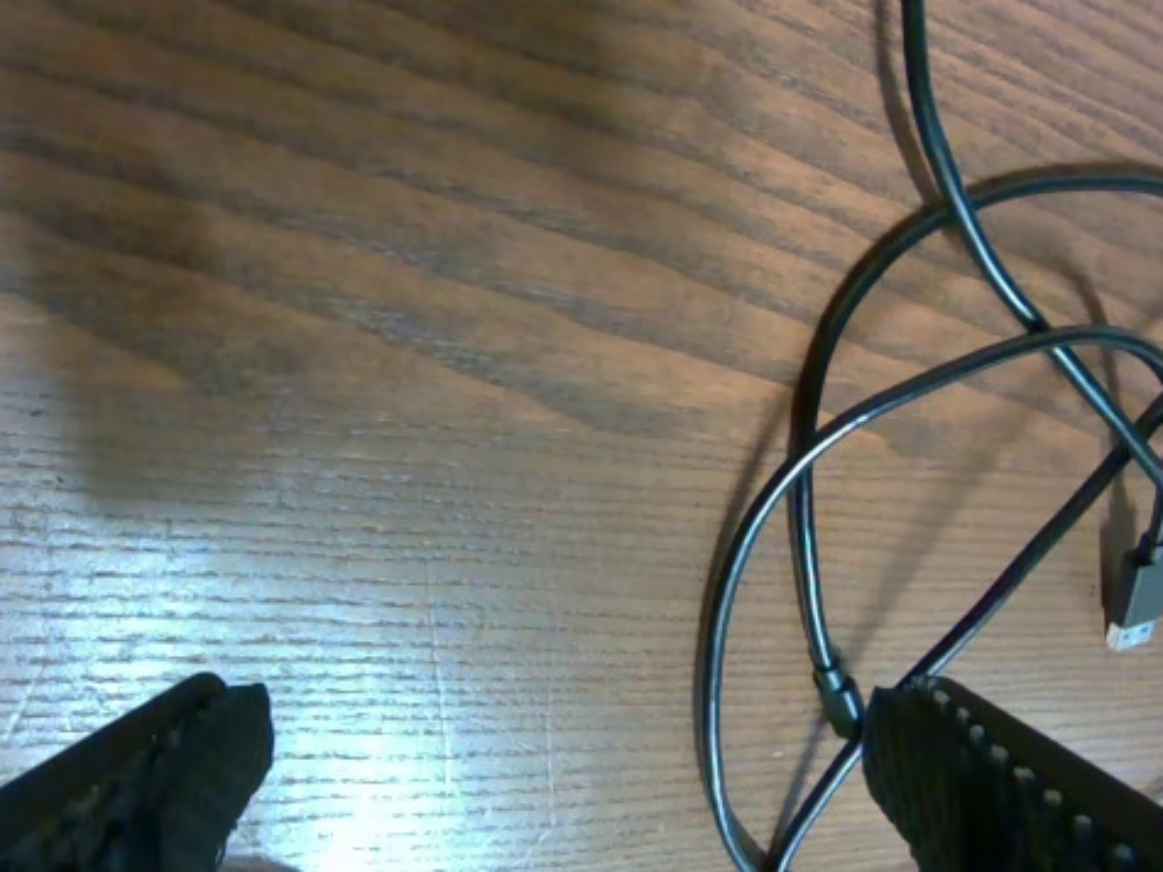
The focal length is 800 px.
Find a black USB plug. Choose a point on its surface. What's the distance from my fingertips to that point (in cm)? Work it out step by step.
Where the fingertips would meet: pixel (565, 724), depth ≈ 9.5 cm
Black USB plug: pixel (1137, 603), depth ≈ 24.6 cm
Forward = object depth - fingertip depth = 24.6 - 9.5 = 15.1 cm
Right of the fingertips ≈ 17.7 cm
Down from the fingertips ≈ 1.7 cm
Straight-line distance = sqrt(forward^2 + right^2 + down^2) = sqrt(15.1^2 + 17.7^2 + 1.7^2) = 23.3 cm
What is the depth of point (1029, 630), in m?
0.237
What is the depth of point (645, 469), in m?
0.177
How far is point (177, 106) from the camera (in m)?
0.131
